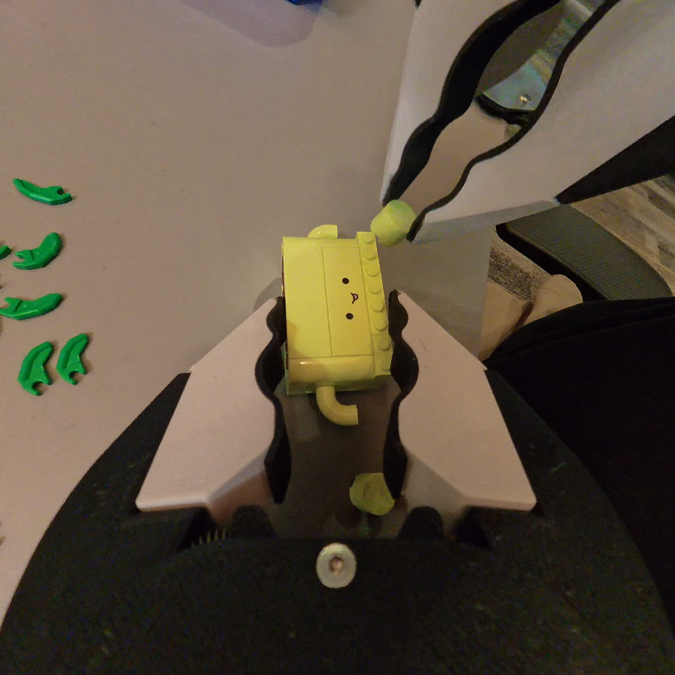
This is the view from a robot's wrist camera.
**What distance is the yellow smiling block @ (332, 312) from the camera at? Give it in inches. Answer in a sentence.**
Looking through the camera, the yellow smiling block @ (332, 312) is about 5.2 in away.

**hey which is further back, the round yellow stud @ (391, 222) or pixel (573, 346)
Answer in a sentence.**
When the round yellow stud @ (391, 222) and pixel (573, 346) are compared by camera distance, the farther is pixel (573, 346).

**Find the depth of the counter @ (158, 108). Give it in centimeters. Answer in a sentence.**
The counter @ (158, 108) appears at a camera distance of 17.9 cm.

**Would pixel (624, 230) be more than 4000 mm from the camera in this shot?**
no

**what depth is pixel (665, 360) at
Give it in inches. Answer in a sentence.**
From where the picture was taken, pixel (665, 360) is about 6.2 in away.

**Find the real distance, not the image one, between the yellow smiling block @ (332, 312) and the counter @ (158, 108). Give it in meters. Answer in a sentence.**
The yellow smiling block @ (332, 312) and the counter @ (158, 108) are 0.152 m apart.

